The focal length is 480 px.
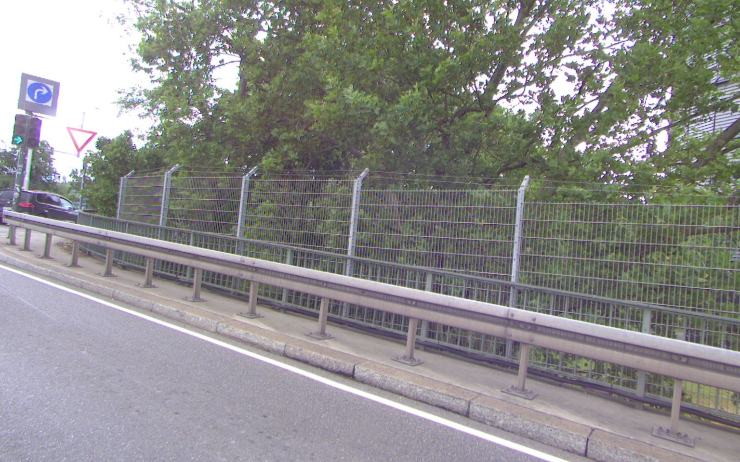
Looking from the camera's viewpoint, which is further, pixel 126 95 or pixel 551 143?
pixel 126 95

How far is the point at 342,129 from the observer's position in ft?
30.4

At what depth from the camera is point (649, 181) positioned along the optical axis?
20.0 feet

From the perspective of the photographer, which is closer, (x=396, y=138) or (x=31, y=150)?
(x=396, y=138)

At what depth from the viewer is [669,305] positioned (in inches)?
214

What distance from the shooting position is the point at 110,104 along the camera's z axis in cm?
2094

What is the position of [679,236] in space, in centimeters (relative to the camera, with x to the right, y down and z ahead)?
(382, 6, 557)

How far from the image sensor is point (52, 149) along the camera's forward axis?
4701 centimetres

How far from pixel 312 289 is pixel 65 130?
42.6 feet

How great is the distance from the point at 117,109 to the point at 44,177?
33173 mm

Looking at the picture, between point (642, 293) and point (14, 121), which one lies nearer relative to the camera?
point (642, 293)

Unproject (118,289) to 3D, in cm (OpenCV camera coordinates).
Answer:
(-402, 91, 800)

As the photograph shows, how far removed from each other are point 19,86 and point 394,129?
1267cm

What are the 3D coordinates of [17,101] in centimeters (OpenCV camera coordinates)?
(-995, -353, 1440)

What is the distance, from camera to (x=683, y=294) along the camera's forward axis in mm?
5387

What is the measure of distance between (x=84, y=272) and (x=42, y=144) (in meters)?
44.1

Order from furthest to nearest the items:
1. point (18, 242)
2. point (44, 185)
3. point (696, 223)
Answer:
1. point (44, 185)
2. point (18, 242)
3. point (696, 223)

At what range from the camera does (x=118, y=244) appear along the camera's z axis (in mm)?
9013

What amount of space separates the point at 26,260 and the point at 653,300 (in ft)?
37.8

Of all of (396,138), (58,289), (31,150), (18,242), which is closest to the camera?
(396,138)

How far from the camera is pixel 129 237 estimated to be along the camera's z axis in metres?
10.6

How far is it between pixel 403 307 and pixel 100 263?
8.80 m

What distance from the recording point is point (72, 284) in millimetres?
8632
